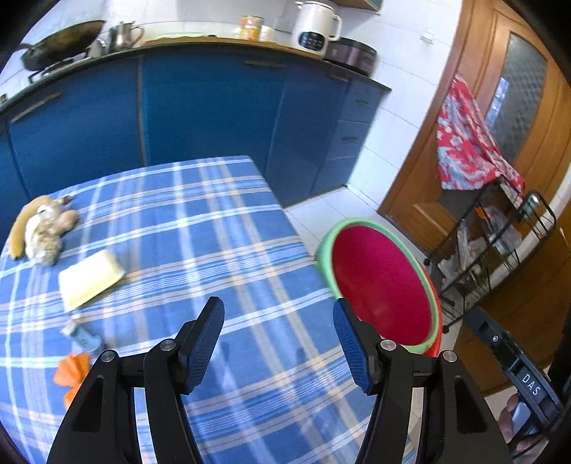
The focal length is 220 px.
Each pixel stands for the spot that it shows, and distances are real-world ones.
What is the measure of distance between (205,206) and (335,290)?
0.210m

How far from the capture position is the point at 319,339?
0.683 ft

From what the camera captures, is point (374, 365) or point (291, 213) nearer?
point (374, 365)

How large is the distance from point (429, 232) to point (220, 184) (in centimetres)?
130.0

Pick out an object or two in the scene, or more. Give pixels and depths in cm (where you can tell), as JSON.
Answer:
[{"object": "worktop", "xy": [228, 228], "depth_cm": 28.3}, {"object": "round plastic trash bin", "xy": [384, 285], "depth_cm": 42.9}, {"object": "curved yellow banana", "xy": [19, 228]}]

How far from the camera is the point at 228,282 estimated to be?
0.759 feet

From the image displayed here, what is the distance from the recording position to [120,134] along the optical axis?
15.63 inches

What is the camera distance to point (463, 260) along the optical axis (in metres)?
0.730

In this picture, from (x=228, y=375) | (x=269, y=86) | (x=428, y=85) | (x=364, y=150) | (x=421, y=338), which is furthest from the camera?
(x=364, y=150)

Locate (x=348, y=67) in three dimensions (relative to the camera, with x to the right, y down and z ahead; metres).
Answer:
(0.374, -0.963, 0.878)

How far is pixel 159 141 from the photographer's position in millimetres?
496

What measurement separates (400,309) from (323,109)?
83.5 cm

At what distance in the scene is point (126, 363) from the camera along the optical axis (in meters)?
0.061

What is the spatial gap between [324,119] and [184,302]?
3.134ft

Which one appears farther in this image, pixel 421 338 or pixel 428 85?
pixel 428 85

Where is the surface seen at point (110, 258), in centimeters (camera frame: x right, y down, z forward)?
(-19.0, 1.6, 19.2)

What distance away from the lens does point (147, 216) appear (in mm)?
268

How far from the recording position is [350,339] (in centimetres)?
8.7
